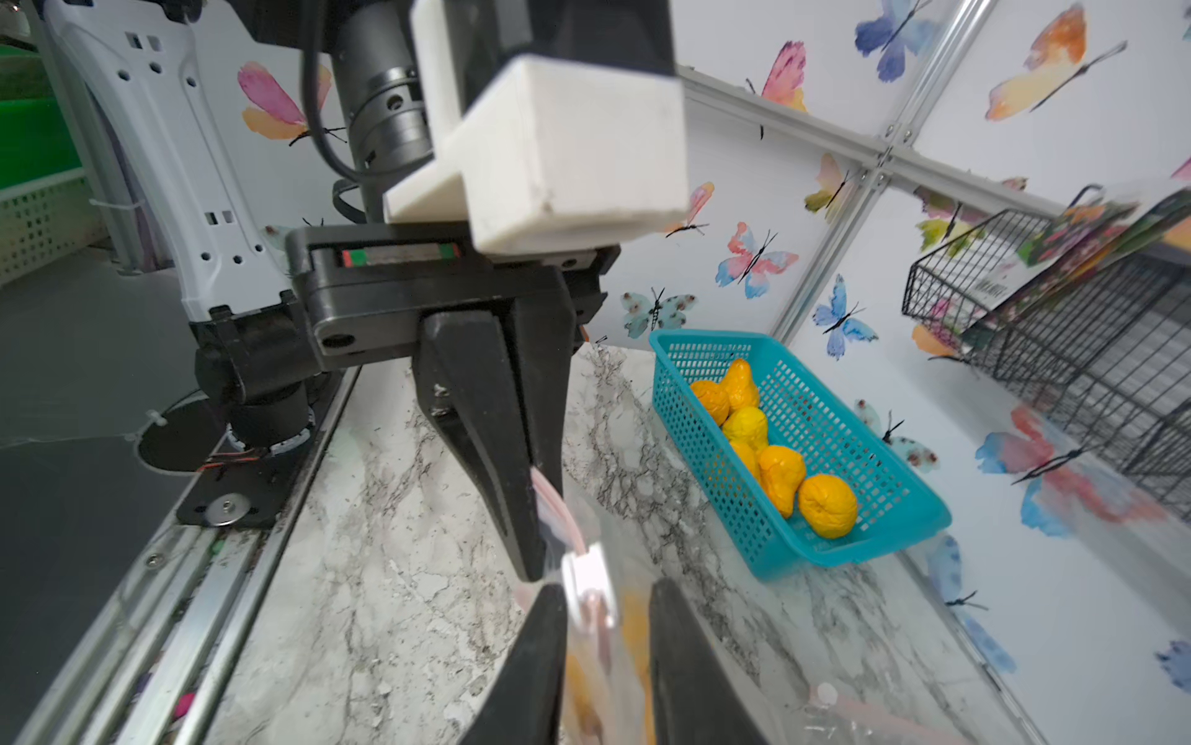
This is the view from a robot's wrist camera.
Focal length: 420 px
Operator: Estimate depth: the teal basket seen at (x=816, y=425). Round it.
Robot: 0.62 m.
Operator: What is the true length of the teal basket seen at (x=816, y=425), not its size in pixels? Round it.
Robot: 0.36 m.
